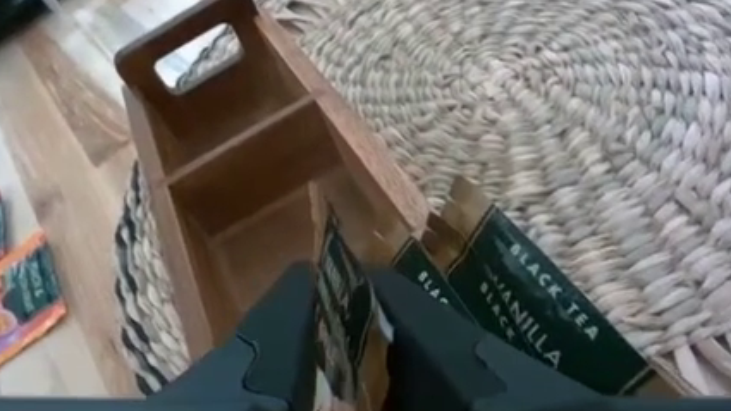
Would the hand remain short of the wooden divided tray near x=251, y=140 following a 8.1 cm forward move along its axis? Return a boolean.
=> true
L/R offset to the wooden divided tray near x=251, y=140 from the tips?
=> Best guess: 0.023 m to the left.
